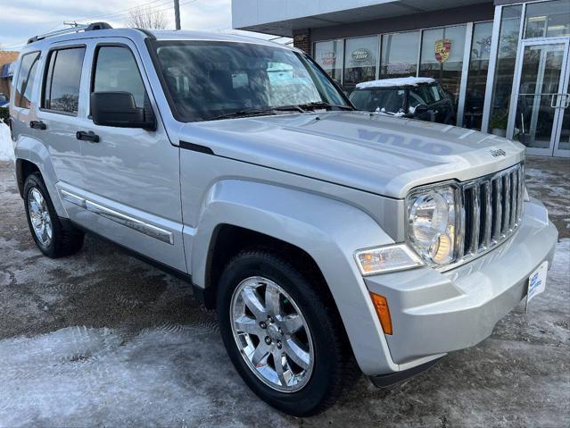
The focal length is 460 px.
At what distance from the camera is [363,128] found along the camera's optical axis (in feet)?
8.75

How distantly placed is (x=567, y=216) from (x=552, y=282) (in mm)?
2312

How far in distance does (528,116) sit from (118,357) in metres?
10.3

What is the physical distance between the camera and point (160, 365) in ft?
9.18

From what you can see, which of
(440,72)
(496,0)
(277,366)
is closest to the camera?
(277,366)

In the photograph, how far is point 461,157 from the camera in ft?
7.01

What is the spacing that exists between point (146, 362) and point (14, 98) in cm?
338

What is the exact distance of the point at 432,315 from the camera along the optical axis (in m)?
1.79

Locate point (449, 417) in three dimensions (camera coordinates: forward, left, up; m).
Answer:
(2.35, -0.83, -1.03)

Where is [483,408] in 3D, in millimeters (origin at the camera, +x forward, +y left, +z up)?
(2404, -1031, -1008)

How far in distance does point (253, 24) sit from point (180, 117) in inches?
503

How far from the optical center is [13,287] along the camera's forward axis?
394cm

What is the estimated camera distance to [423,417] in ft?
7.71

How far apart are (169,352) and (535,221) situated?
7.82 ft

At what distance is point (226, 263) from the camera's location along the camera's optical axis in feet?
8.55

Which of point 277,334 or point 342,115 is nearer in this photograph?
point 277,334

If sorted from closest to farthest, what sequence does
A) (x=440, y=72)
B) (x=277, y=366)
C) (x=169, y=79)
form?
(x=277, y=366) < (x=169, y=79) < (x=440, y=72)

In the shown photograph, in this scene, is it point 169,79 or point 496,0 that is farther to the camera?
point 496,0

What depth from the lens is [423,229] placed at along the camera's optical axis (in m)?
1.93

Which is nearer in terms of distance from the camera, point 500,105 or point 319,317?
point 319,317

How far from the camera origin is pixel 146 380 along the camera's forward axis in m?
2.64

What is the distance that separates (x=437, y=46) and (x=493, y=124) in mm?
3042

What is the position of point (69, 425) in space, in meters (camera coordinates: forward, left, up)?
(2.29, 1.06, -1.04)
